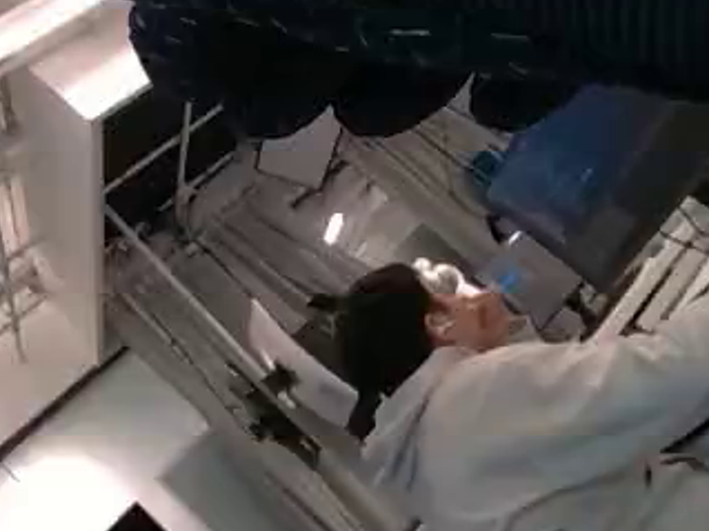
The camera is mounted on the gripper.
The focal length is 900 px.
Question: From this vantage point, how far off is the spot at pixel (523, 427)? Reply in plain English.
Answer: In camera coordinates, the spot at pixel (523, 427) has a depth of 1.091 meters.

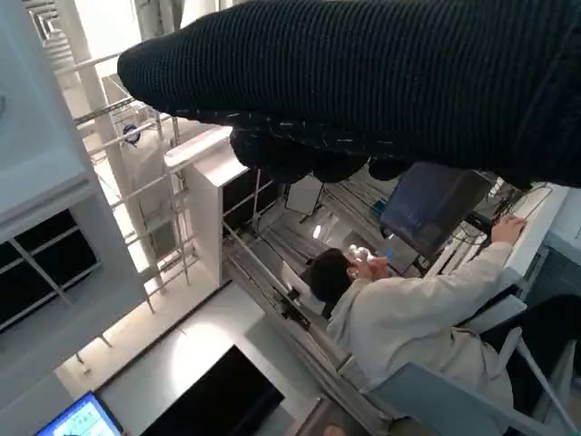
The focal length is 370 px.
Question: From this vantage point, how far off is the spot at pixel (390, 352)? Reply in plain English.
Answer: In camera coordinates, the spot at pixel (390, 352) has a depth of 1.010 meters.

